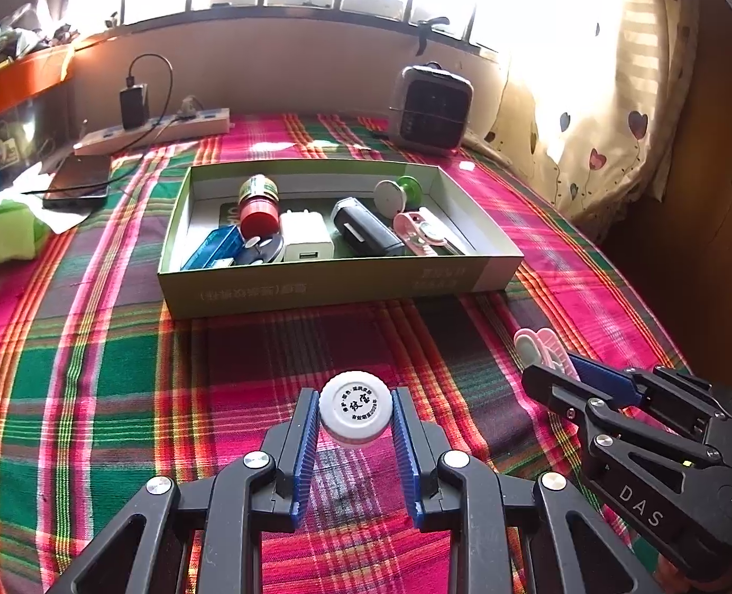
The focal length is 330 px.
**The spot at pixel (317, 548) or the plaid tabletop at (88, 376), which one's closer?
[A] the plaid tabletop at (88, 376) [B] the spot at pixel (317, 548)**
B

**Camera-to-spot at pixel (348, 485) range?
[A] 6.2cm [B] 12.4cm [C] 48.4cm [D] 24.5cm**
B

**Could you check if the spot at pixel (540, 254) is closer to the camera than 20cm?
[A] Yes [B] No**
B

**When you look at this photo, can you tell me which of the two, the spot at pixel (474, 248) or the spot at pixel (244, 297), is positioned farther away from the camera that took it?
[A] the spot at pixel (244, 297) [B] the spot at pixel (474, 248)**
B

**Please report the distance between the lens and the spot at pixel (250, 455).
[A] 7.7cm [B] 4.2cm**
A

**Does the spot at pixel (388, 590) sit beyond the 20cm mark from the camera?
[A] No [B] Yes**
A

